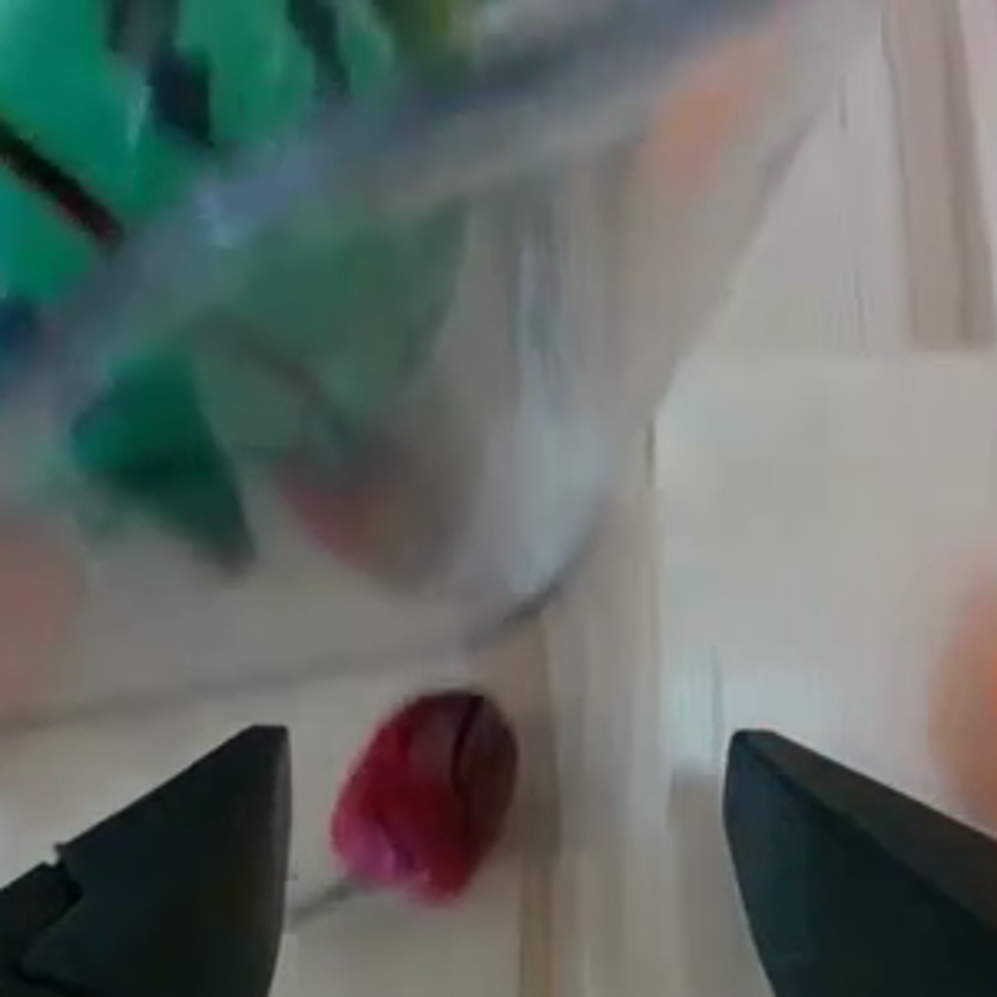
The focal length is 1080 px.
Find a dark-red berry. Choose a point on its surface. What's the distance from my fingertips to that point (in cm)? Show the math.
Where the fingertips would meet: pixel (512, 775), depth ≈ 11.0 cm
Dark-red berry: pixel (432, 793), depth ≈ 11.7 cm
Forward = object depth - fingertip depth = 11.7 - 11.0 = 0.7 cm
Right of the fingertips ≈ -0.8 cm
Down from the fingertips ≈ 0.3 cm
Straight-line distance = √(forward² + right² + down²) = √(0.7² + (-0.8)² + 0.3²) = 1.1 cm
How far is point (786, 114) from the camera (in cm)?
14.8
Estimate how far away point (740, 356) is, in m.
0.14
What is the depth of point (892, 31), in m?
0.15
